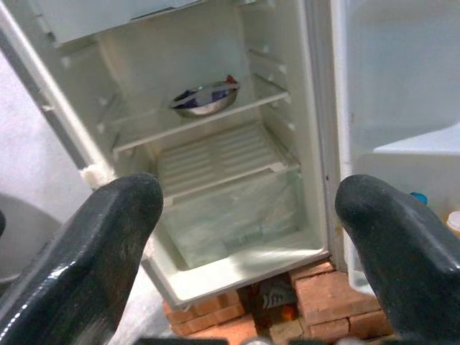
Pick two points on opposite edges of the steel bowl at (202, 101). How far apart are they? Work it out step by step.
Physical size ≈ 14.3 cm
Opposite edges: (175, 111), (239, 88)
Apparent size = √((239 − 175)² + (111 − 88)²) = 68 px
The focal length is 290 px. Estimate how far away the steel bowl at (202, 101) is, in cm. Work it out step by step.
Depth = focal length × physical size / apparent size = 290 × 14.3 / 68 = 61.0 cm
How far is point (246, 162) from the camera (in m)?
0.71
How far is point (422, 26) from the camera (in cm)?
36.5
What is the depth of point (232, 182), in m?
0.69
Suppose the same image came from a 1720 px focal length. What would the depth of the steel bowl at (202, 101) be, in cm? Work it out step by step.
Depth = focal length × physical size / apparent size = 1720 × 14.3 / 68 = 361.7 cm
